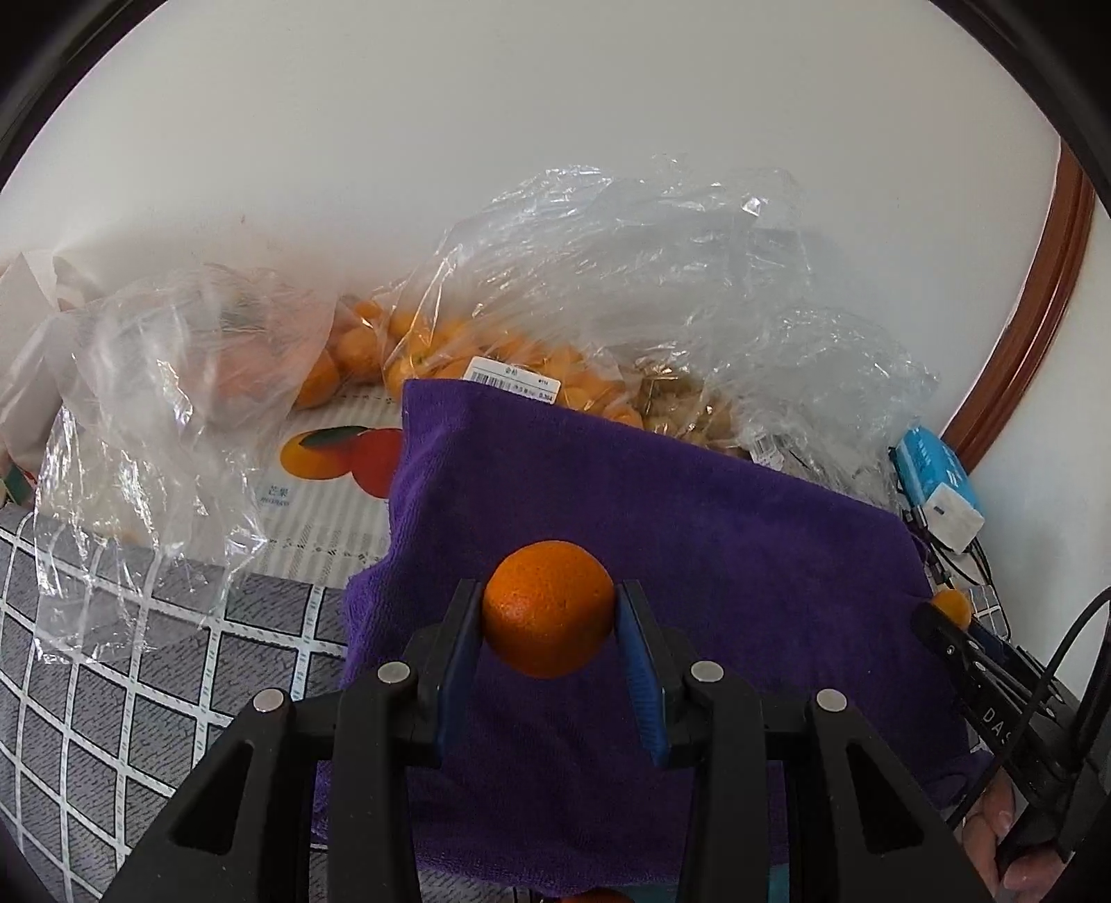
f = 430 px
Operator: Should the purple towel located at <789, 581> be slid right or left to be centred horizontally, assuming the camera doesn't move?
Robot: left
Operator: Compared to the big orange located at <549, 597>, does the purple towel located at <789, 581> lie to the left or the right in this wrist-camera image?
Robot: right
Operator: Based on the image, is the big orange located at <549, 597> more than 0.05 m across? Return a boolean.
Robot: false
Operator: Does the big orange located at <549, 597> have to move farther from or closer to the camera to get to the purple towel located at <789, 581>?
Robot: farther
